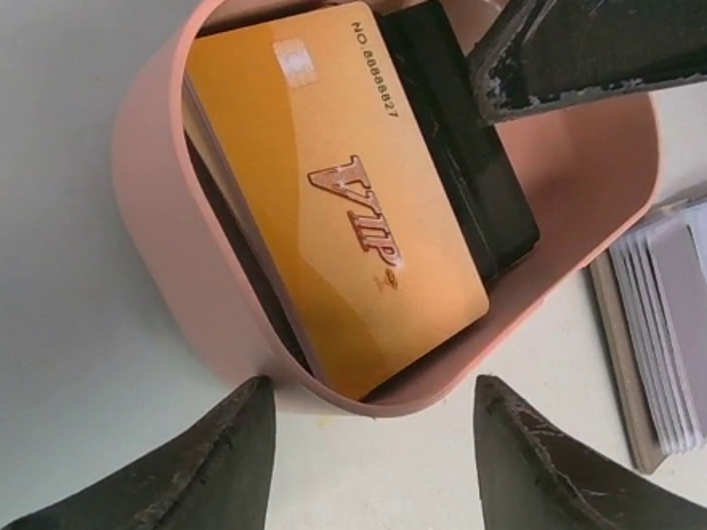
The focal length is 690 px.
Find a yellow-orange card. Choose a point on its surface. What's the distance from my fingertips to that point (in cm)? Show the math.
Where the fingertips would meet: at (373, 390), depth ≈ 14.9 cm
Yellow-orange card: at (294, 82), depth ≈ 15.8 cm
Ahead = object depth − fingertip depth = 15.8 − 14.9 = 0.9 cm
Right of the fingertips ≈ -1.8 cm
Down from the fingertips ≈ -7.0 cm
Straight-line distance = √(ahead² + right² + down²) = √(0.9² + (-1.8)² + (-7.0)²) = 7.3 cm
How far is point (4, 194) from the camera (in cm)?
14.6
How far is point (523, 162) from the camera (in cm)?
26.0
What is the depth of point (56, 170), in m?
0.15
